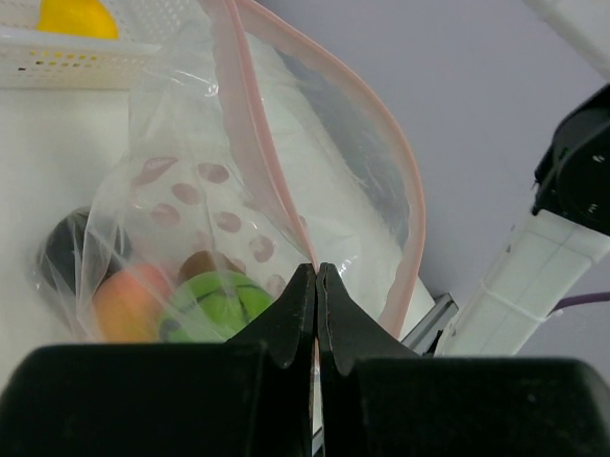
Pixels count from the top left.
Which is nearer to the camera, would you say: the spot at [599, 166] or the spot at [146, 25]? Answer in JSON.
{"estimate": "spot at [599, 166]"}
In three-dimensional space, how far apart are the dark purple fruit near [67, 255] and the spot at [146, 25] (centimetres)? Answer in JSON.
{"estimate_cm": 37.4}
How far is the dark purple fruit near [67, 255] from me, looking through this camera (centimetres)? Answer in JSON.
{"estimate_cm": 31.1}
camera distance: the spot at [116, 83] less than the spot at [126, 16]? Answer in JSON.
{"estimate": true}
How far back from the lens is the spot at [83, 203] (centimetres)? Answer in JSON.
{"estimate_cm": 38.8}
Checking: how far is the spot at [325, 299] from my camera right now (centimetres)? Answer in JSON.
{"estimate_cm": 10.9}
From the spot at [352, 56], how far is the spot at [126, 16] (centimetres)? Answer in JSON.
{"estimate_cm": 37.2}
